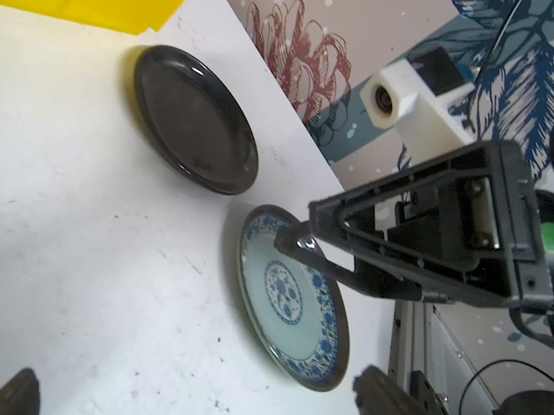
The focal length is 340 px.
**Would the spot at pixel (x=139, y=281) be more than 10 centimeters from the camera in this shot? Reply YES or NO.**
YES

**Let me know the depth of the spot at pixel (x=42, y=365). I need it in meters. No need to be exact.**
0.14 meters

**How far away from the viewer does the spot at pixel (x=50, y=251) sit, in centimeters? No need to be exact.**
16 centimeters

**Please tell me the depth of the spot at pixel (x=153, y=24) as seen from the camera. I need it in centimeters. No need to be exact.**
30 centimeters

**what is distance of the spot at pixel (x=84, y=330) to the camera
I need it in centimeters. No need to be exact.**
16 centimeters

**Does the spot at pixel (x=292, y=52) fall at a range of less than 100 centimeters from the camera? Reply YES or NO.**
YES

